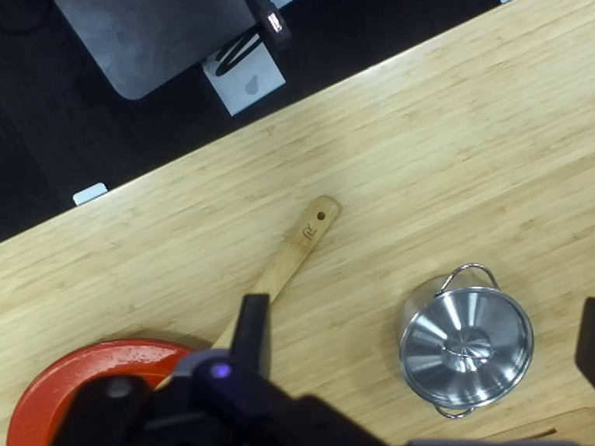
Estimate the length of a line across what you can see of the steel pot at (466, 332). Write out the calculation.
Actual size ~ 12.0 cm
Edge pixels: (407, 384), (512, 300)
Apparent size = sqrt((512 - 407)**2 + (384 - 300)**2) = 134 px
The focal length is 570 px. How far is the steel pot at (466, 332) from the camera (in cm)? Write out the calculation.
Depth = focal length * actual size / apparent size = 570 * 12.0 / 134 = 51.0 cm
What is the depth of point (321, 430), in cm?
9.1
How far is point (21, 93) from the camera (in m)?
1.288
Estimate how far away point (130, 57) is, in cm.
56.0
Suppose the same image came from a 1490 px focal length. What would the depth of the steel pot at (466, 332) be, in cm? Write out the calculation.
Depth = focal length * actual size / apparent size = 1490 * 12.0 / 134 = 133.4 cm
